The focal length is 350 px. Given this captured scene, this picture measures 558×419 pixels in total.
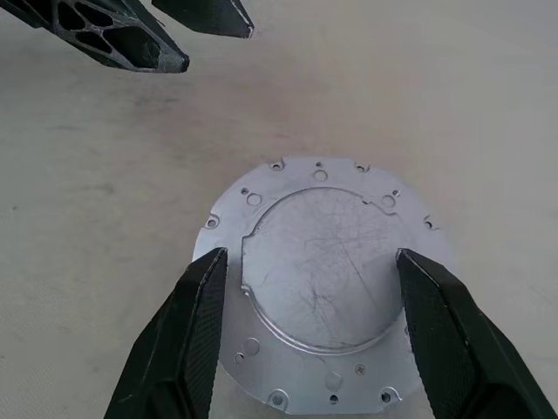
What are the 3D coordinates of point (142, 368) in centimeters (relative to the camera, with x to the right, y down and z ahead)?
(-2.4, 2.9, 6.2)

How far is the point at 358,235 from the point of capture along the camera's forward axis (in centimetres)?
11.1

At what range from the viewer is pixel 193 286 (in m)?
0.079

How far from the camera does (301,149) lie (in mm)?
199

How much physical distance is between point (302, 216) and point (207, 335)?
0.050 metres

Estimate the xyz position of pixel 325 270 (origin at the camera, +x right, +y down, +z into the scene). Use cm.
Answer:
(1.6, 1.9, 10.5)

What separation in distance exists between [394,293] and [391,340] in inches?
0.52

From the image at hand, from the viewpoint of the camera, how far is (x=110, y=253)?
152 millimetres

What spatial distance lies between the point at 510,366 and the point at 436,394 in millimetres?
19

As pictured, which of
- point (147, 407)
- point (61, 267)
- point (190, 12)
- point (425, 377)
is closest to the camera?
point (147, 407)

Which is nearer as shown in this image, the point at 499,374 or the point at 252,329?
the point at 499,374

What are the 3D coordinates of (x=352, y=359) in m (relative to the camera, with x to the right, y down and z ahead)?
(0.022, 0.042, 0.096)

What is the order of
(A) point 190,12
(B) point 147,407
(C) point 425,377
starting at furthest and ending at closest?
(A) point 190,12
(C) point 425,377
(B) point 147,407

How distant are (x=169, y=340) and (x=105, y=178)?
0.445 feet

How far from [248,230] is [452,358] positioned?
0.066 m

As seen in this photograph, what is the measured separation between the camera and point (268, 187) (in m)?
0.121

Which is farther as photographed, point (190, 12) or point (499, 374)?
point (190, 12)

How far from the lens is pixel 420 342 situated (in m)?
0.084

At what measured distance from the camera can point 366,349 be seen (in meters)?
0.097

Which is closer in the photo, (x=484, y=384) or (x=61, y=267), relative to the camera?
(x=484, y=384)

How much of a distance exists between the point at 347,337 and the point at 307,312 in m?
0.013

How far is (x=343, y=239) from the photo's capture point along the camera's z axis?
4.33 inches

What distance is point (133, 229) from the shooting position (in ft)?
0.526
